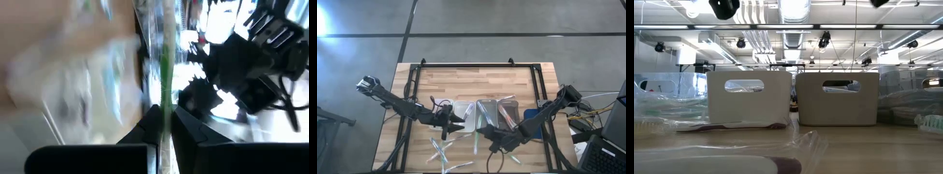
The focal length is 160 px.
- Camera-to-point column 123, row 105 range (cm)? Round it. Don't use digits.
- Fifty-five centimetres
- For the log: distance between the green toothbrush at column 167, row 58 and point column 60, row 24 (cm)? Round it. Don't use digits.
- Twenty-six centimetres
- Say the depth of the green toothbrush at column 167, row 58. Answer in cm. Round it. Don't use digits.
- Nine centimetres
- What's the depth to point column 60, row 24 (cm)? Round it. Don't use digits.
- Twenty-seven centimetres
